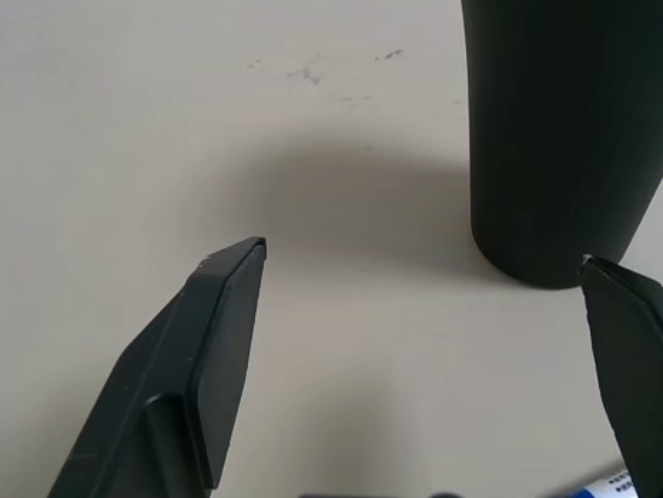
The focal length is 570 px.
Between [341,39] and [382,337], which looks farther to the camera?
[341,39]

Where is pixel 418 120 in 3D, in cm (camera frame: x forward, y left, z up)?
(33.3, -5.2, 7.7)

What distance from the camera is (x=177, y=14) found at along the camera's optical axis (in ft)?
1.60

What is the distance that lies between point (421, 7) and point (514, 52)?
0.29 m

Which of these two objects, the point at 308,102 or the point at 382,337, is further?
the point at 308,102

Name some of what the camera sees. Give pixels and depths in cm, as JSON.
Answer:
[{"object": "tall black plastic cup", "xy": [612, 66], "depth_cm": 14.3}]

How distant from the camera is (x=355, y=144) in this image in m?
0.33

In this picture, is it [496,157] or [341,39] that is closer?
[496,157]

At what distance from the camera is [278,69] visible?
0.40 meters

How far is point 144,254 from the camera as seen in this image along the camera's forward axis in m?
0.31

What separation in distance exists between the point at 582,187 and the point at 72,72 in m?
0.42

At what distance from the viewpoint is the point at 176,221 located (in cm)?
32.0

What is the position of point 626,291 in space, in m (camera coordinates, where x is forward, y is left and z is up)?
(0.101, -0.055, -0.008)

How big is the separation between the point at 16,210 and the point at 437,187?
0.26 m

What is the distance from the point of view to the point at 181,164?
35.1 centimetres

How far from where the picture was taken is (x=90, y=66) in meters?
0.46

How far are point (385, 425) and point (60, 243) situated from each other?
0.713 feet

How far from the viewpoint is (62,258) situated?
0.32 m
